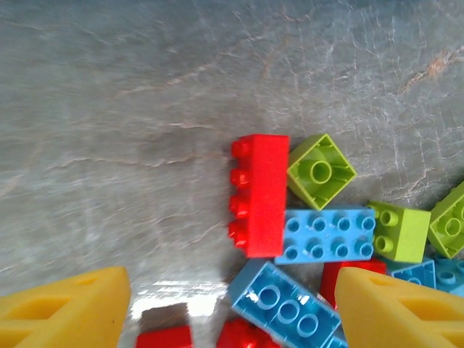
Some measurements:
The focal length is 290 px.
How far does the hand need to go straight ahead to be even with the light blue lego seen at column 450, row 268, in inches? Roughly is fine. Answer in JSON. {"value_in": 3}
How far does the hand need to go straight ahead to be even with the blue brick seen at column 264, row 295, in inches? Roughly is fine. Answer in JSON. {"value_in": 2}
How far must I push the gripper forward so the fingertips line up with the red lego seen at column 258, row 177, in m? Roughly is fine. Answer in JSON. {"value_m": 0.06}
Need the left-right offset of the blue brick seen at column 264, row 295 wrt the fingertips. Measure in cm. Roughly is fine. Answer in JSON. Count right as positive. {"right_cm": 2}
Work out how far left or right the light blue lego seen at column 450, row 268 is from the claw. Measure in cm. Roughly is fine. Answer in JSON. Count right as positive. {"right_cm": 15}
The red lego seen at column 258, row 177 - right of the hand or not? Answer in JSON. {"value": true}
